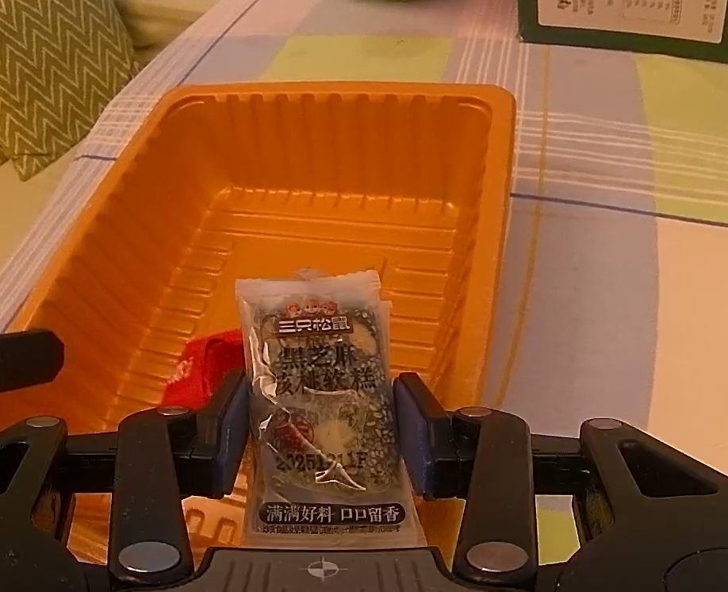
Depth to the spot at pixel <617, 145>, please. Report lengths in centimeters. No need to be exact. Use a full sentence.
Measured from the camera, the spot at pixel <617, 145> is 35 cm away.

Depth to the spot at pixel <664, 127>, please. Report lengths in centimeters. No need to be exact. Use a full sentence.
Measured from the camera, the spot at pixel <664, 127> is 35 cm away.

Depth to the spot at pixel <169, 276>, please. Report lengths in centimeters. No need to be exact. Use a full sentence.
Measured from the camera, the spot at pixel <169, 276> is 34 cm away.

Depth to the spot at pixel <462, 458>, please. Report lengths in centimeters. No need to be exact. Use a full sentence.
Measured from the camera, the spot at pixel <462, 458> is 10 cm away.

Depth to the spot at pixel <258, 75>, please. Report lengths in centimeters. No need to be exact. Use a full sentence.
Measured from the camera, the spot at pixel <258, 75> is 46 cm away.

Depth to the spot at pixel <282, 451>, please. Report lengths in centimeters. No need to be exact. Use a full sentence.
Measured from the camera, the spot at pixel <282, 451> is 13 cm away.

